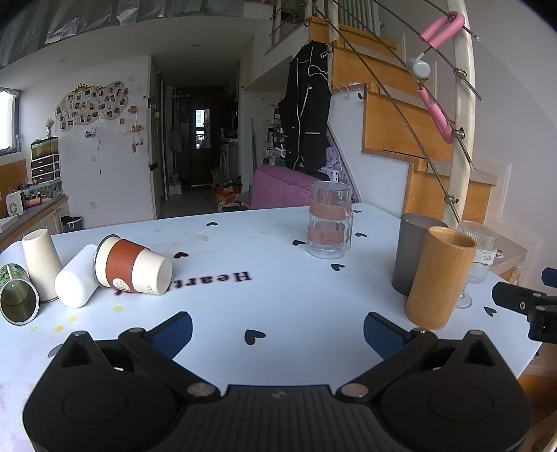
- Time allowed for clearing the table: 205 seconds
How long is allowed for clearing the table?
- 205 seconds
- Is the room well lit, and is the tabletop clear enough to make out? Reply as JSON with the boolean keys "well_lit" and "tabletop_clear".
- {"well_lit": true, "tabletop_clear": true}
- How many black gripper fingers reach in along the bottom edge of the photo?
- There are two black gripper fingers.
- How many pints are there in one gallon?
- Eight pints
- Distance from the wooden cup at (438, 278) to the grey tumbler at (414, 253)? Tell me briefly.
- Best guess: 7.4 cm.
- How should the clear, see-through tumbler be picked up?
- Grip it gently around its sides and lift it slowly, since it could crack if squeezed or knocked.
